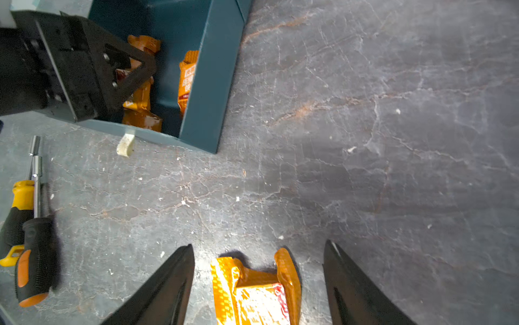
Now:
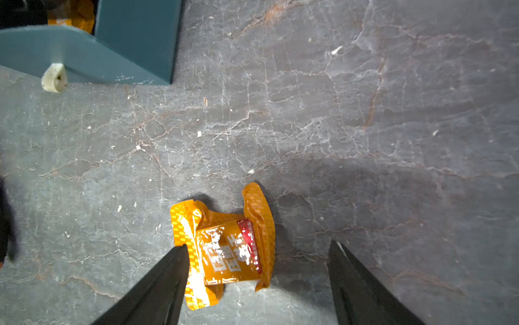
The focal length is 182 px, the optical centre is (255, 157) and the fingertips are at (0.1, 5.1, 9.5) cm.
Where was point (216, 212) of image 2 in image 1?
[250, 269]
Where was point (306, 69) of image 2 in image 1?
[327, 160]
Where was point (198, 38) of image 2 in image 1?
[240, 120]
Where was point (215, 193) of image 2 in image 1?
[249, 252]
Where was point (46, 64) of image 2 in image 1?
[121, 134]
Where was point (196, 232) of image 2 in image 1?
[235, 288]
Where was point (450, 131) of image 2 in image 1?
[440, 227]
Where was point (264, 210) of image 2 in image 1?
[293, 274]
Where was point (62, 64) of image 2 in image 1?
[134, 135]
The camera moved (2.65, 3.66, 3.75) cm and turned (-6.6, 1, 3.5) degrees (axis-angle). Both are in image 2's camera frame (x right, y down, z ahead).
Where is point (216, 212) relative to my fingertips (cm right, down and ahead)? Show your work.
Match in image 1: (250, 269)
Lens distortion: small
Without the rotation = (250, 269) rotated by (6.6, -1, -3.5) degrees = (253, 242)
Shift in x = 253 - 216 = 37 px
Pixels from centre = 253 - 255 = -2 px
Depth = (focal length · move right - pixels from centre · move ahead) / shift = (182 · 2.65 - (-2) · 3.75) / 37 = (482.3 - (-7.5)) / 37 = 489.8 / 37 = 13.2 cm
Right of the camera ≈ -2.8 cm
Down from the camera ≈ 3.7 cm
From the fingertips = (right, down, depth) - fingertips = (-2.8, 3.7, 13.2) - (0.1, 5.1, 9.5) = (-2.9, -1.4, 3.7) cm
Would the fingertips close on that exact spot? no
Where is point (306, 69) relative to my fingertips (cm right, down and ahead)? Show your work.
Match in image 1: (327, 160)
Lens distortion: small, but non-square pixels can throw off triangulation
Estimated depth ≈ 12.6 cm
Right of the camera ≈ 3.5 cm
Down from the camera ≈ -5.6 cm
From the fingertips = (right, down, depth) - fingertips = (3.5, -5.6, 12.6) - (0.1, 5.1, 9.5) = (3.4, -10.7, 3.1) cm
Would the fingertips close on that exact spot? no
